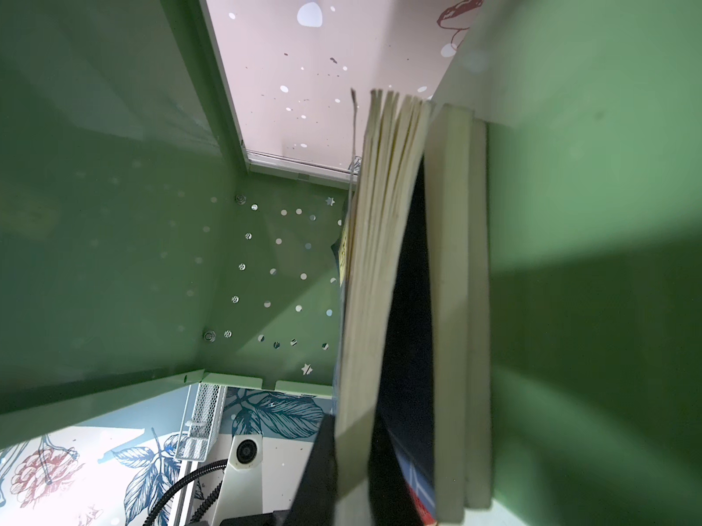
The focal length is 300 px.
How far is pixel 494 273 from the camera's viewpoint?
0.104 metres

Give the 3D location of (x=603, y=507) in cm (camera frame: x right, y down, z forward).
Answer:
(5.2, 4.7, 6.1)

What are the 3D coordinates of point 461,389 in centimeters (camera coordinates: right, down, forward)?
(3.4, 3.7, 9.2)

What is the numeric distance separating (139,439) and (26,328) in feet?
2.176

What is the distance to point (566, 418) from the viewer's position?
0.072 m

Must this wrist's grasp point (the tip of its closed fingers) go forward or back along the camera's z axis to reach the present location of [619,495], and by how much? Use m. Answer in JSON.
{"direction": "back", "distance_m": 0.036}

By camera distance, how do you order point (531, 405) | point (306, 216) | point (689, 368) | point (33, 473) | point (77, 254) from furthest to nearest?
point (33, 473) → point (306, 216) → point (77, 254) → point (531, 405) → point (689, 368)

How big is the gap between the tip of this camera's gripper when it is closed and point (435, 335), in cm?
3.9

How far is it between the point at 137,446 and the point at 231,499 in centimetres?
41.9

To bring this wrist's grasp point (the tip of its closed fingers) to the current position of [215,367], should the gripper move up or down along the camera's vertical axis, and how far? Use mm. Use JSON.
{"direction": "down", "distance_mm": 37}

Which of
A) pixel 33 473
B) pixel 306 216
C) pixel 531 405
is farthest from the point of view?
pixel 33 473

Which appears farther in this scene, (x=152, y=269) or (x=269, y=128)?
(x=269, y=128)

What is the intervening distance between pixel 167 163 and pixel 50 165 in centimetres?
7.4

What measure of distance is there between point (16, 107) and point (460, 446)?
0.148 meters

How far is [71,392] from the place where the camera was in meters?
0.116

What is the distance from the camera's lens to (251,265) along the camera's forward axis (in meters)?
0.290

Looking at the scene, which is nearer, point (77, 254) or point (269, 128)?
point (77, 254)

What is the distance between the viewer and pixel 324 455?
0.245ft

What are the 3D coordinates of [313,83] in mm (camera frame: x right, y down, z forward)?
(-56, -257, 448)

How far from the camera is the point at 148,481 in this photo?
581 millimetres

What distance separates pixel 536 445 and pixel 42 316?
153 mm

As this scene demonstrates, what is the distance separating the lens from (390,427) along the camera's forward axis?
112 mm

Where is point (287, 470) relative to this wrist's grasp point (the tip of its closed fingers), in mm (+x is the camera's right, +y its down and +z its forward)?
(-130, 351, 522)

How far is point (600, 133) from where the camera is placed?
66mm

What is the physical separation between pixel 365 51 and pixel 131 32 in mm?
335

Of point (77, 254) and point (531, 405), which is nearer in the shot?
point (531, 405)

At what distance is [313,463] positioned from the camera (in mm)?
72
